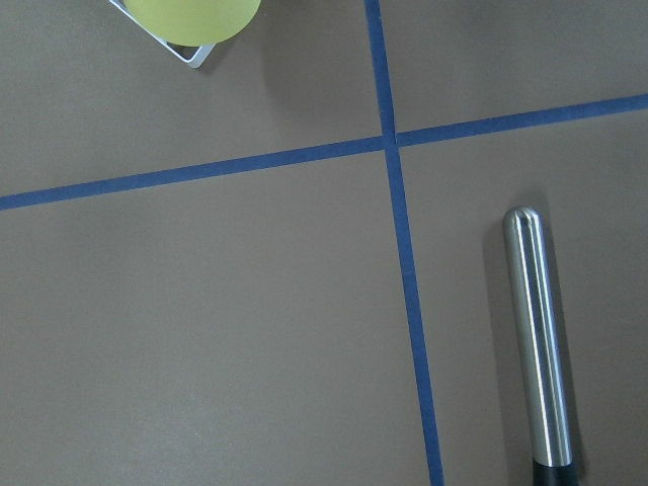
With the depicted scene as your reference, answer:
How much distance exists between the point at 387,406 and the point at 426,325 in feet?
0.217

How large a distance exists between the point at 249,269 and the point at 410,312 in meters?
0.120

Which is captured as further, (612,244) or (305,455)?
(305,455)

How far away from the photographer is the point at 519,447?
1.109ft

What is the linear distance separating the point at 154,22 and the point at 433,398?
0.977 ft

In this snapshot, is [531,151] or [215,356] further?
[215,356]

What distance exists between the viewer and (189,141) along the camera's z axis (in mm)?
340

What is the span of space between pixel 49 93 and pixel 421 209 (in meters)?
0.284

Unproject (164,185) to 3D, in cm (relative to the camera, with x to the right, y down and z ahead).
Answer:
(-11.7, -4.4, 34.3)

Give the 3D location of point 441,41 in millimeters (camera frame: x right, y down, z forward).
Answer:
(80, -140, 322)

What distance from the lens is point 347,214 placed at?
33.5 cm

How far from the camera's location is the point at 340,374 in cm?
34.4

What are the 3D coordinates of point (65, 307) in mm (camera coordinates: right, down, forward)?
(-196, 47, 356)

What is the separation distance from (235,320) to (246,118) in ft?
0.479

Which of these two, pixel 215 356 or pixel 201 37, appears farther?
pixel 215 356

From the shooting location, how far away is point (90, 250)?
351 mm

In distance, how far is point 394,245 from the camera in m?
0.334

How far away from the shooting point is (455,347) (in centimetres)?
33.6

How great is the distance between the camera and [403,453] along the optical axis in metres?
0.344

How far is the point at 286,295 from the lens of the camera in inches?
13.48

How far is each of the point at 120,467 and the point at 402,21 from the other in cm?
38.8
